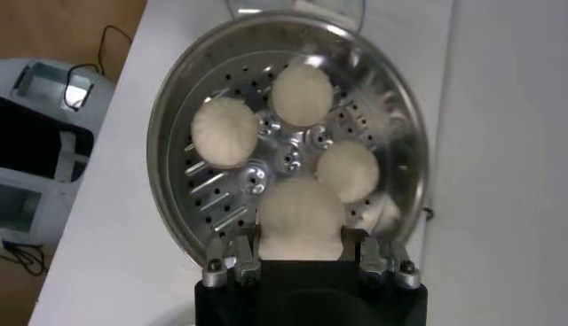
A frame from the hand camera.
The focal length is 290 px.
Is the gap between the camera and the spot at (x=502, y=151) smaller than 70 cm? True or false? True
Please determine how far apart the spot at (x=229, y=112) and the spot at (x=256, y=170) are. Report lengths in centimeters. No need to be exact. 8
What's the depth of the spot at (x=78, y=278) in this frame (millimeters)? 418
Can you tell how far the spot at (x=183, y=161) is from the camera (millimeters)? 330
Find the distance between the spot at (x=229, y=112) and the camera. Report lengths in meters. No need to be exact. 0.31
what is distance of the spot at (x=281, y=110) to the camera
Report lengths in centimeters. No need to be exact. 34
